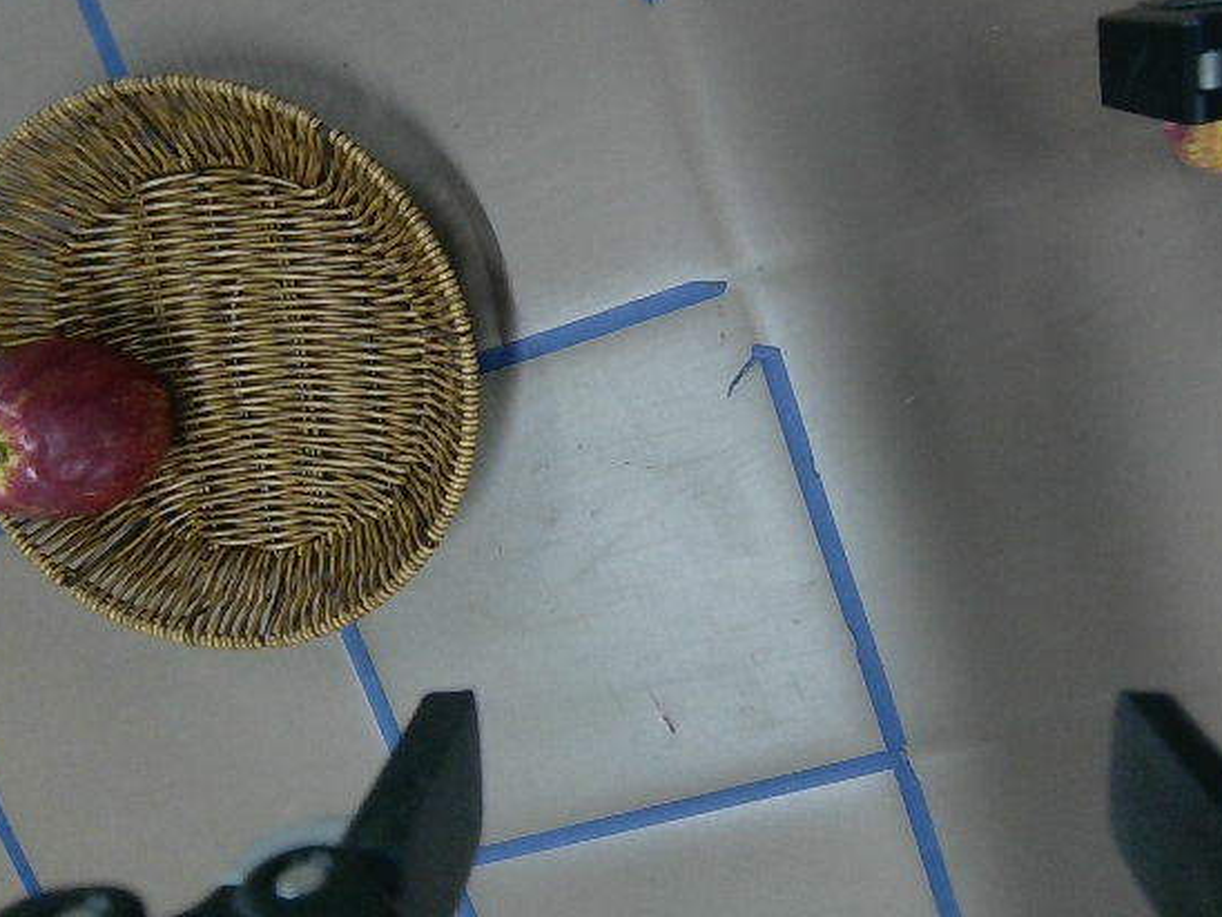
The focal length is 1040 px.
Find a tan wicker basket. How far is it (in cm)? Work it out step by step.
Location: (179, 219)
Endpoints: (224, 83), (224, 645)
Size in pixels = 645 − 83 = 562 px
Actual size ≈ 24.9 cm
Depth = focal length × actual size / size in pixels = 1040 × 24.9 / 562 = 46.1 cm
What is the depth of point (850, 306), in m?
0.449
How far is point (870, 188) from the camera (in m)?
0.437
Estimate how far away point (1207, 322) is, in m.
0.434
